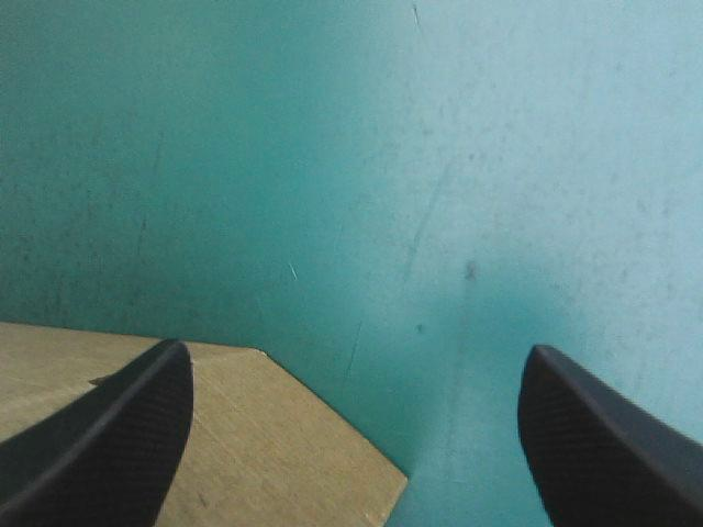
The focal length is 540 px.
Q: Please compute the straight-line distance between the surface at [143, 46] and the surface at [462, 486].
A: About 0.305 metres
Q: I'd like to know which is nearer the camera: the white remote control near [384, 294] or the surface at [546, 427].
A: Not visible
